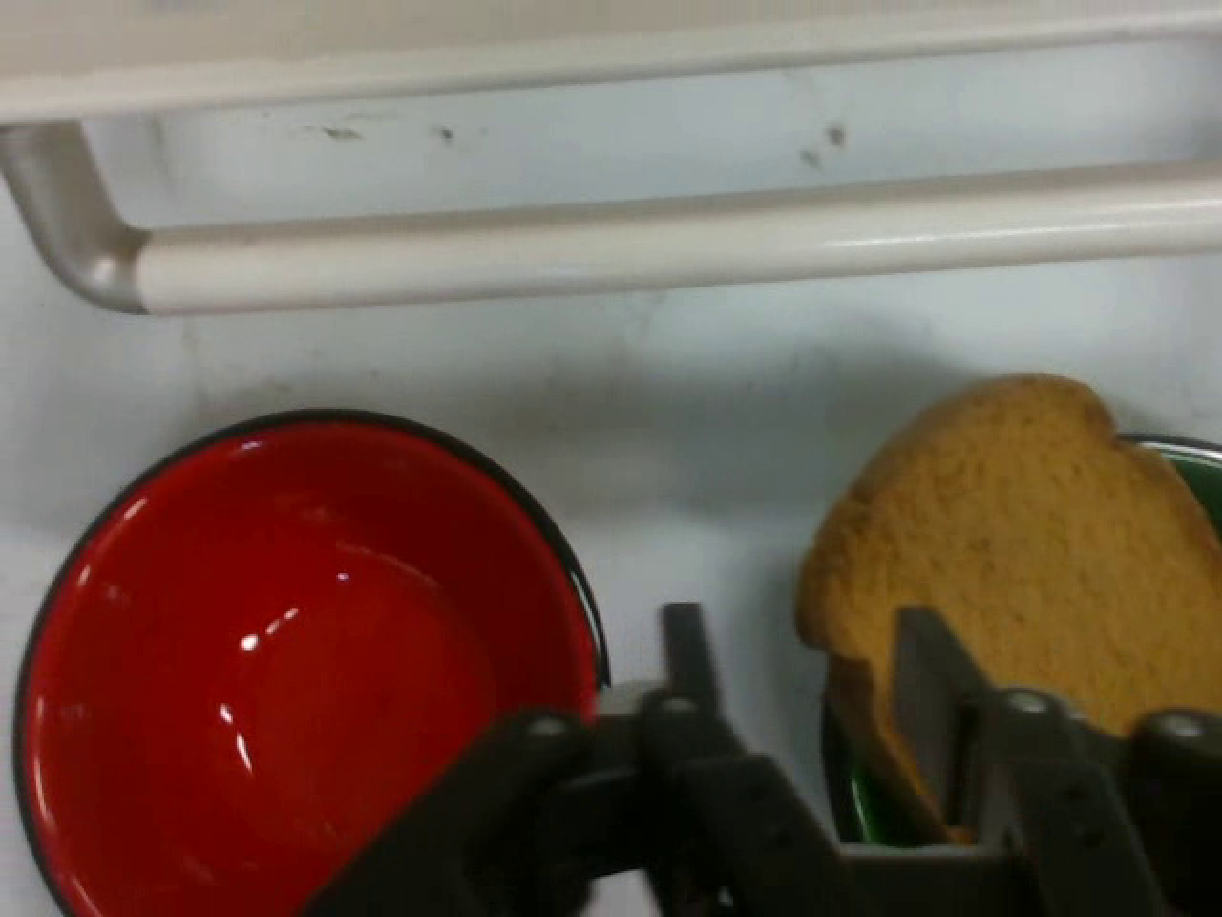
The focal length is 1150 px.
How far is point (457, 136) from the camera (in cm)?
40.3
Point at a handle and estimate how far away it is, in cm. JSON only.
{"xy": [1110, 211], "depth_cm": 24.0}
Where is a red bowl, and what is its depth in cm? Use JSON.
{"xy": [294, 619], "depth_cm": 36.1}
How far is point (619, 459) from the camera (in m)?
0.371
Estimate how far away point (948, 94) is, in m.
0.394
